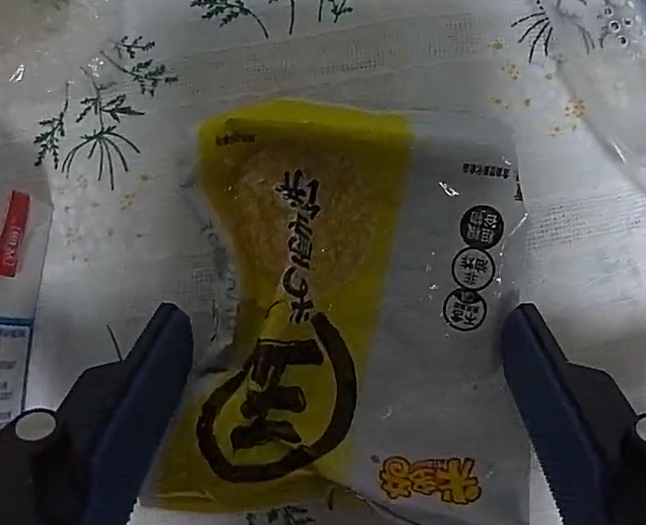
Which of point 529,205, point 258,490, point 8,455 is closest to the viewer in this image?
point 8,455

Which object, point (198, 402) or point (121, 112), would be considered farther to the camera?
point (121, 112)

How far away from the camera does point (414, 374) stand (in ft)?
0.398

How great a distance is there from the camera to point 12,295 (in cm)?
12.5

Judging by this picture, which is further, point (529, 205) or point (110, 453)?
point (529, 205)

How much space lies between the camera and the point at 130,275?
5.29 inches

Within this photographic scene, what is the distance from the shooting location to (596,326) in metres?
0.123

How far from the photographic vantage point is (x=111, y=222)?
136 millimetres

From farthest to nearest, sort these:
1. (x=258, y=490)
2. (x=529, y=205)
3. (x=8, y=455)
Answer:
(x=529, y=205) → (x=258, y=490) → (x=8, y=455)

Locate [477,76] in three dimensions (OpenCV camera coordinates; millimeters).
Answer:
(38, -45, 131)

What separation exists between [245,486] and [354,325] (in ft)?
0.136

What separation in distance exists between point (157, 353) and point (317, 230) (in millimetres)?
43

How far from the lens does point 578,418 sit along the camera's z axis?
0.262 feet

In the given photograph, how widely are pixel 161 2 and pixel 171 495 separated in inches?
4.89

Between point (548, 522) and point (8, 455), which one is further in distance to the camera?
point (548, 522)

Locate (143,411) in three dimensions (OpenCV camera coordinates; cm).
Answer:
(-3.0, 2.6, 9.1)

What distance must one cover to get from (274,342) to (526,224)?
0.064 m

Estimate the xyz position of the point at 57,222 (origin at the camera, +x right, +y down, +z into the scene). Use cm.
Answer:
(-7.0, -0.9, 13.8)

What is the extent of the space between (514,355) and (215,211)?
71 millimetres

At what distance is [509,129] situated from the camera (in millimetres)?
129

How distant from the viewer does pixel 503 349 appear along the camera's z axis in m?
0.118

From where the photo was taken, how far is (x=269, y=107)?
0.124 meters

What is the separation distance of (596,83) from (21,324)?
160 mm
